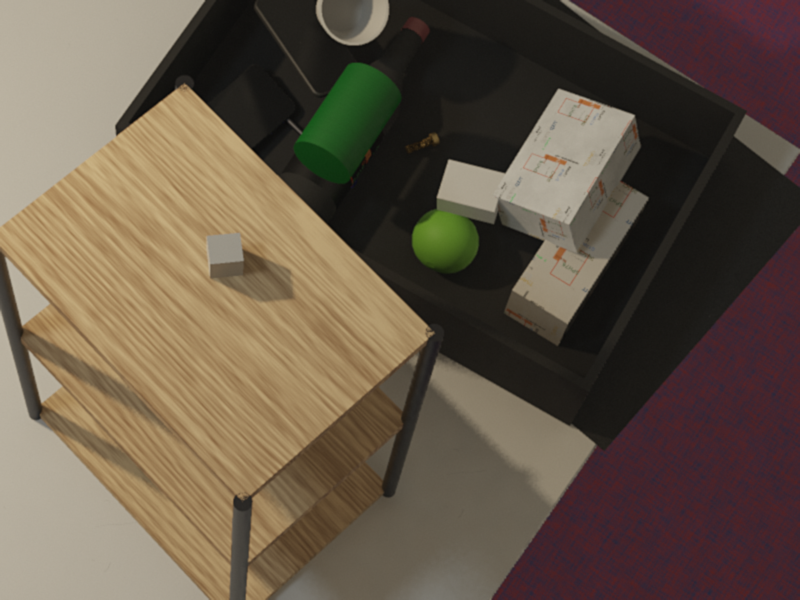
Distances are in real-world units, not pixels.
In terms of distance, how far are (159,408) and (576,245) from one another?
2.231 ft

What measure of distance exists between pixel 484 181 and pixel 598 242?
0.487 feet

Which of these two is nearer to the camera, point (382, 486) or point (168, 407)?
point (168, 407)

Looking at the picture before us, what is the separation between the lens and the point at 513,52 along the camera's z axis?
7.831ft

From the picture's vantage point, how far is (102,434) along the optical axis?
2150 millimetres

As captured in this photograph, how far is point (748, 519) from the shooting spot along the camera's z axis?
303.5cm

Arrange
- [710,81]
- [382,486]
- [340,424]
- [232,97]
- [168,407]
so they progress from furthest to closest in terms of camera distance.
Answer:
1. [710,81]
2. [232,97]
3. [382,486]
4. [340,424]
5. [168,407]

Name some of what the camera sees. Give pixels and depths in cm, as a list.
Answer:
- box (469, 191): 219.9 cm
- mug (347, 123): 212.7 cm

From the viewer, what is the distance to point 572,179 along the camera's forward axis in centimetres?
218.2

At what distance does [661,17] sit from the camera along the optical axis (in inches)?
132.23

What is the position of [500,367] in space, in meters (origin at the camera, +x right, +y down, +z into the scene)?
(0.112, 0.075, 2.177)

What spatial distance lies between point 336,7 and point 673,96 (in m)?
0.407

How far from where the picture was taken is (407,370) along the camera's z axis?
2226 mm

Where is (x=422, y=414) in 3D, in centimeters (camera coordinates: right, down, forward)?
(2.5, 12.9, 220.8)

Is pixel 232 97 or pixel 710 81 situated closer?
pixel 232 97

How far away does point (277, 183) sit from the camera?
69.24 inches

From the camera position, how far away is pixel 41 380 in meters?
2.183

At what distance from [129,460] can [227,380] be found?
1.613 ft
